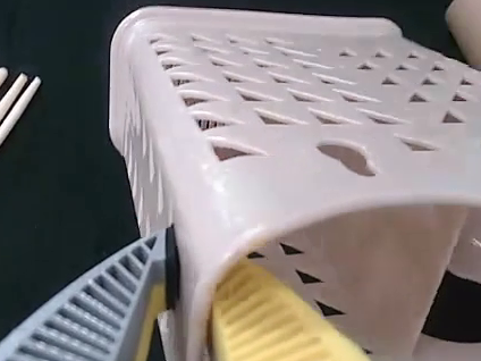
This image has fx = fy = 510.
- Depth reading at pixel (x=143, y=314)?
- roughly 104 millimetres
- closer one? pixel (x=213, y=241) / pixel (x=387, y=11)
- pixel (x=213, y=241)
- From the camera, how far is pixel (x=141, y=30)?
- roughly 226 millimetres
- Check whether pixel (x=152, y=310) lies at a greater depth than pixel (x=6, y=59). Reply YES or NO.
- NO
